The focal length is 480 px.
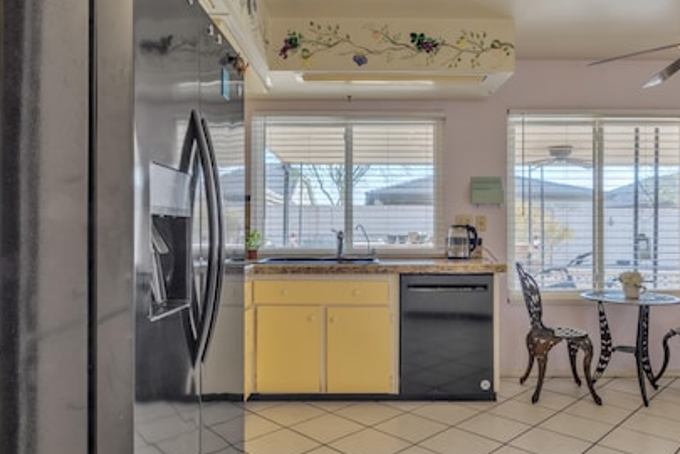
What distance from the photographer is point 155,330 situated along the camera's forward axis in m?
1.16

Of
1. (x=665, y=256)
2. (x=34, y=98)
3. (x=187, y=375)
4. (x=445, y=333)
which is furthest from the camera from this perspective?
(x=665, y=256)

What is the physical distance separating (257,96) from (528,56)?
2.30m

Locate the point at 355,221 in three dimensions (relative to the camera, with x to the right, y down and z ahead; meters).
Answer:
(0.14, -0.05, 4.13)

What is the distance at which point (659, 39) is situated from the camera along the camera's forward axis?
138 inches

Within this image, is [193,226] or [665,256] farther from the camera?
[665,256]

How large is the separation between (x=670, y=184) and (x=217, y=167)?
399 cm

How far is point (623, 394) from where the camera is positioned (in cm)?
347

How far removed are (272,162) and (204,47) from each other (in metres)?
2.71

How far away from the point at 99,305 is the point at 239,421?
106 cm

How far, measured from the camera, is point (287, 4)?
3148mm

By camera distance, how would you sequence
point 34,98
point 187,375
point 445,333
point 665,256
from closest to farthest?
point 34,98 < point 187,375 < point 445,333 < point 665,256

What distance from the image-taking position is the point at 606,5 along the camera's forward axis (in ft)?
9.77

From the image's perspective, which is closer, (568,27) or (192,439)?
(192,439)

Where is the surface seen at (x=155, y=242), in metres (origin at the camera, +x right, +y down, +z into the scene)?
(-0.46, 0.04, 1.23)

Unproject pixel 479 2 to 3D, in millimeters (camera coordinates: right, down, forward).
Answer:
(897, -1431, 3019)

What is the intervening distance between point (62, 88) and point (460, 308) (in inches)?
112

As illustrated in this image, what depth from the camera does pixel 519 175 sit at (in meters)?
4.02

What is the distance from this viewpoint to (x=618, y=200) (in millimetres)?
3953

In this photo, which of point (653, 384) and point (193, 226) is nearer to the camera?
point (193, 226)

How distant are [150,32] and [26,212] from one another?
0.47 metres

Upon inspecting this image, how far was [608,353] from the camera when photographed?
11.6 feet

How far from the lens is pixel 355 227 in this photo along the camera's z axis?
4.13 m
